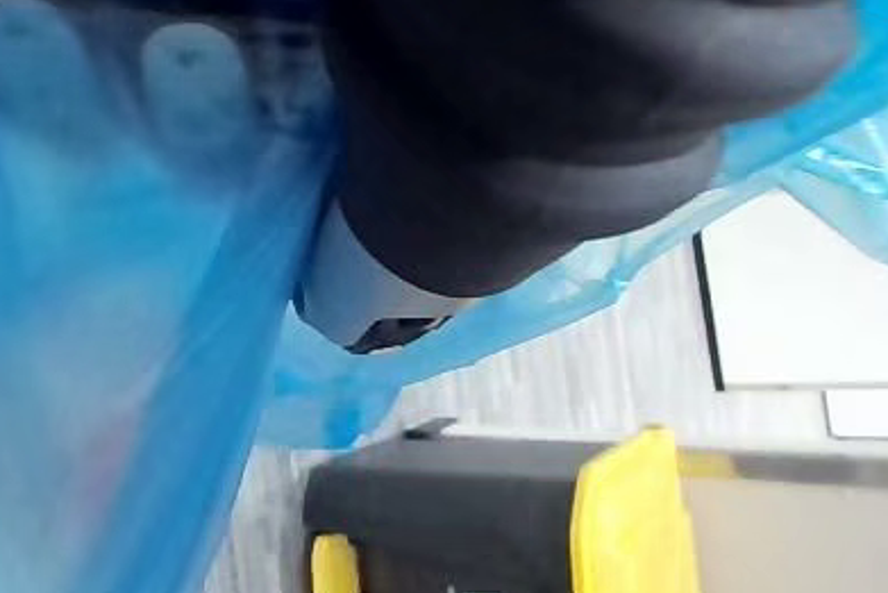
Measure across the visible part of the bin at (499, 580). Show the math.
True size ≈ 50.2 cm
Opposite edges: (310, 580), (696, 580)
Size in the image = 696 - 310 = 386 px
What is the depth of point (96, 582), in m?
0.105
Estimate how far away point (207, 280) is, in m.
0.105
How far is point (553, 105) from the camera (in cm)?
6.1
